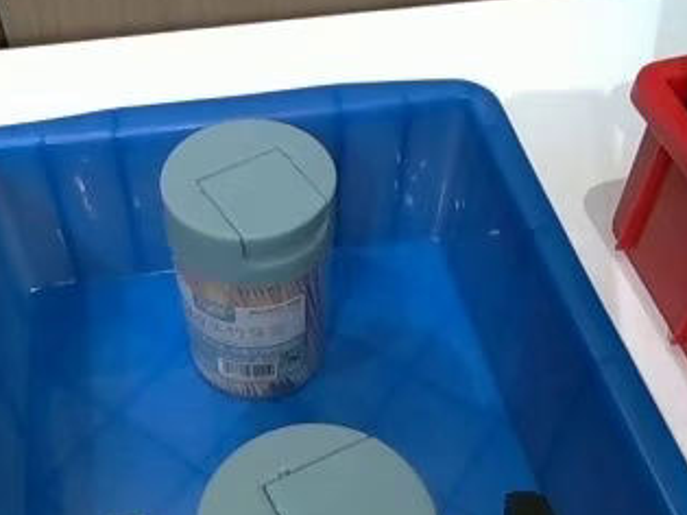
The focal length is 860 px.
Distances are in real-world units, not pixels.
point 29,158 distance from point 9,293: 4.3 centimetres
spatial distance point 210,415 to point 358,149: 10.0 centimetres
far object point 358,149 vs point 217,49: Point 217,49
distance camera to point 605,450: 21.5 centimetres
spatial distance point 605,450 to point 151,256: 16.4 centimetres
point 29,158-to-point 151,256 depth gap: 4.4 centimetres
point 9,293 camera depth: 26.3 centimetres
